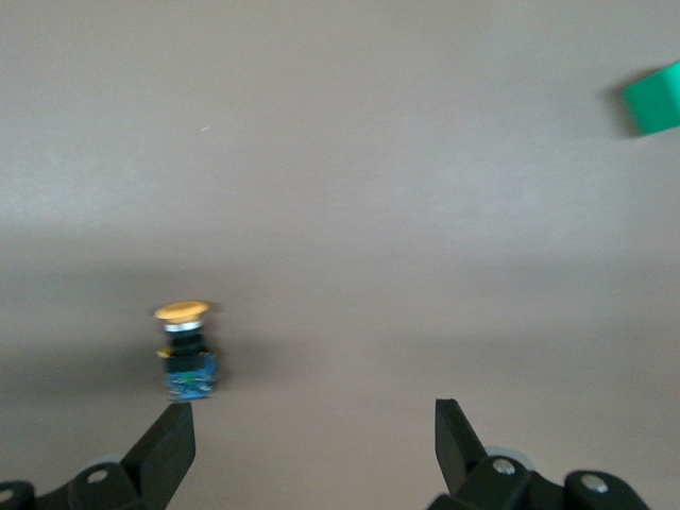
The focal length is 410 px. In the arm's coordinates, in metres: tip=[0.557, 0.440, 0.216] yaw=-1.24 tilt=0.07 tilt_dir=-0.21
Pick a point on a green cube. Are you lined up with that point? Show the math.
Green cube: at (652, 98)
Going straight down, the gripper lands at: (319, 310)
Offset right in the image ~ 0.289 m
Offset up in the image ~ 0.183 m
Image right, in the arm's axes = (cos(yaw), sin(yaw)) = (cos(-1.24), sin(-1.24)) = (0.325, -0.946)
Image up, in the arm's axes = (-sin(yaw), cos(yaw)) = (0.946, 0.325)
Move = offset right * image right + offset up * image up = 0.289 * (0.325, -0.946) + 0.183 * (0.946, 0.325) = (0.267, -0.214) m
New position = tip + move = (0.557, 0.440) + (0.267, -0.214) = (0.824, 0.226) m
Length of the move = sqrt(0.267**2 + (-0.214)**2) = 0.342 m
Lined up (within 0.02 m)? 0.342 >= 0.02, so no
